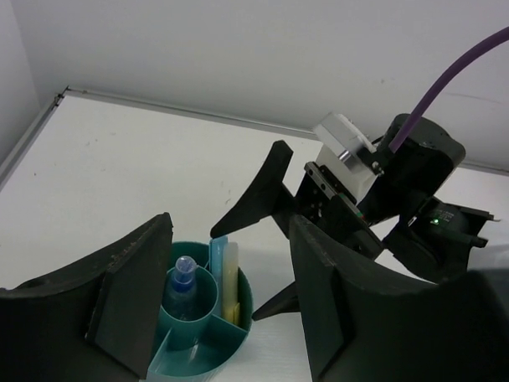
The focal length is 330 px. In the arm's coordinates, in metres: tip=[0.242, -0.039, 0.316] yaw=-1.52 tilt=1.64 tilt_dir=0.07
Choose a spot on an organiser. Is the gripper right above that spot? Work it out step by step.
Organiser: pixel (192, 348)
Going straight down, the gripper lands: below the image
Gap right in the image ≈ 0.013 m
Gap up in the image ≈ 0.036 m
Image right, in the arm's axes = (cos(yaw), sin(yaw)) = (cos(-1.52), sin(-1.52)) = (0.051, -0.999)
Image up, in the arm's axes = (-sin(yaw), cos(yaw)) = (0.999, 0.051)
Move = gap right × image right + gap up × image up = 0.013 × (0.051, -0.999) + 0.036 × (0.999, 0.051) = (0.037, -0.011) m
Target = tip + move = (0.242, -0.039) + (0.037, -0.011) = (0.279, -0.050) m
Distance to move = √(0.037² + (-0.011)²) = 0.039 m
Lined up (within 0.02 m)? 0.039 ≥ 0.02, so no
